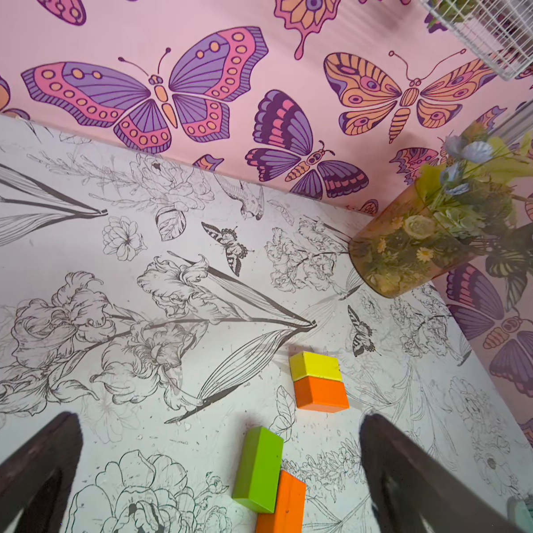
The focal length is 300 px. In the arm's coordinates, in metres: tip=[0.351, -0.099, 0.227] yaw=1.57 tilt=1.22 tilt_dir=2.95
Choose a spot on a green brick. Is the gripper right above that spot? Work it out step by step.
Green brick: pixel (259, 467)
Going straight down, the gripper lands at: (101, 491)
Error right in the image ≈ 0.134 m
Error up in the image ≈ 0.020 m
Image right, in the arm's axes = (cos(yaw), sin(yaw)) = (cos(1.57), sin(1.57)) = (0.001, 1.000)
Image up, in the arm's axes = (-sin(yaw), cos(yaw)) = (-1.000, 0.001)
Move = error right * image right + error up * image up = 0.134 * (0.001, 1.000) + 0.020 * (-1.000, 0.001) = (-0.020, 0.134) m
New position = tip + move = (0.351, -0.099) + (-0.020, 0.134) = (0.331, 0.035) m
Length of the move = sqrt((-0.020)^2 + 0.134^2) = 0.135 m
Lined up (within 0.02 m)? 0.135 >= 0.02, so no
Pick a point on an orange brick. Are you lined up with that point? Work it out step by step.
Orange brick: pixel (320, 394)
Going straight down, the gripper lands at: (101, 491)
Error right in the image ≈ 0.228 m
Error up in the image ≈ 0.094 m
Image right, in the arm's axes = (cos(yaw), sin(yaw)) = (cos(1.57), sin(1.57)) = (0.001, 1.000)
Image up, in the arm's axes = (-sin(yaw), cos(yaw)) = (-1.000, 0.001)
Move = error right * image right + error up * image up = 0.228 * (0.001, 1.000) + 0.094 * (-1.000, 0.001) = (-0.094, 0.228) m
New position = tip + move = (0.351, -0.099) + (-0.094, 0.228) = (0.257, 0.129) m
Length of the move = sqrt((-0.094)^2 + 0.228^2) = 0.247 m
Lined up (within 0.02 m)? 0.247 >= 0.02, so no
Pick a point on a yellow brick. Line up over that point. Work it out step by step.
Yellow brick: pixel (316, 366)
Going straight down, the gripper lands at: (101, 491)
Error right in the image ≈ 0.228 m
Error up in the image ≈ 0.127 m
Image right, in the arm's axes = (cos(yaw), sin(yaw)) = (cos(1.57), sin(1.57)) = (0.001, 1.000)
Image up, in the arm's axes = (-sin(yaw), cos(yaw)) = (-1.000, 0.001)
Move = error right * image right + error up * image up = 0.228 * (0.001, 1.000) + 0.127 * (-1.000, 0.001) = (-0.127, 0.228) m
New position = tip + move = (0.351, -0.099) + (-0.127, 0.228) = (0.224, 0.129) m
Length of the move = sqrt((-0.127)^2 + 0.228^2) = 0.261 m
Lined up to begin with (within 0.02 m)? 0.261 >= 0.02, so no
